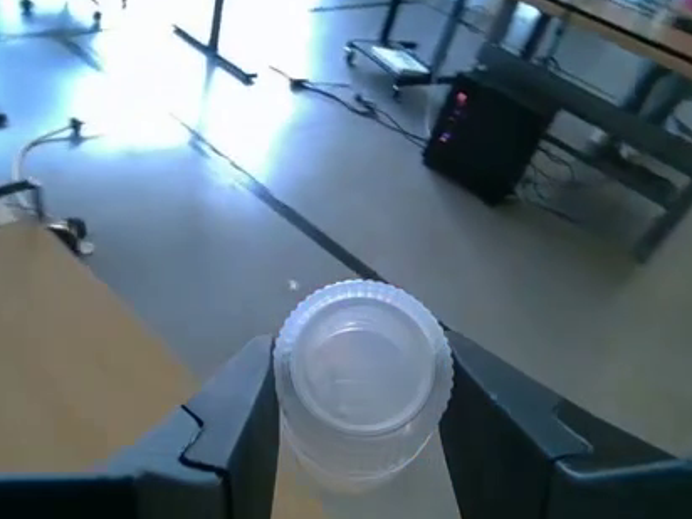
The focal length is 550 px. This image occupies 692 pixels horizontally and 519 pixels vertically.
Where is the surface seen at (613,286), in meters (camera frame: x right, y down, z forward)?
(1.173, 0.119, 2.474)

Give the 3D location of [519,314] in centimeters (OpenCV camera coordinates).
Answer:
(65.7, 21.1, 212.1)

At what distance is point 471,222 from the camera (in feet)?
8.286

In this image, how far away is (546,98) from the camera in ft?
8.439

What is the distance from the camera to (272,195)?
2231mm

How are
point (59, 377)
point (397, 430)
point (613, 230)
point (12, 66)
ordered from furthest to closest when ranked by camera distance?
1. point (613, 230)
2. point (12, 66)
3. point (59, 377)
4. point (397, 430)

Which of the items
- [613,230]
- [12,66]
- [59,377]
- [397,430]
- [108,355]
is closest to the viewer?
[397,430]

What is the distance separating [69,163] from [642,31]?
240.2 centimetres

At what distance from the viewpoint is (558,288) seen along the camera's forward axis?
233.5cm

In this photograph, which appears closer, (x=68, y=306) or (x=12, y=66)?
(x=68, y=306)

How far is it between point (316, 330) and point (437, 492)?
1.499m

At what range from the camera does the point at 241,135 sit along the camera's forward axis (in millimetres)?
2514

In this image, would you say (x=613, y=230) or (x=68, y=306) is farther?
(x=613, y=230)

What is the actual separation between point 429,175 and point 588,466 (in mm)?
2738

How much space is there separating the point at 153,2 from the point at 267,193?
2.014m

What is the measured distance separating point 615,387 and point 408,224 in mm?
987

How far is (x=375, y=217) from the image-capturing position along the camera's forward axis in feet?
7.658

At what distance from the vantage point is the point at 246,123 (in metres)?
2.604

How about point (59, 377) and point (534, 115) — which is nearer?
point (59, 377)

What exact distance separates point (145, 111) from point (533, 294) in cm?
187.5

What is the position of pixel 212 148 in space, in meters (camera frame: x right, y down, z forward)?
(-0.591, -0.488, 2.361)

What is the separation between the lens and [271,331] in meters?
1.691

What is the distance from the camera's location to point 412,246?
2255 millimetres
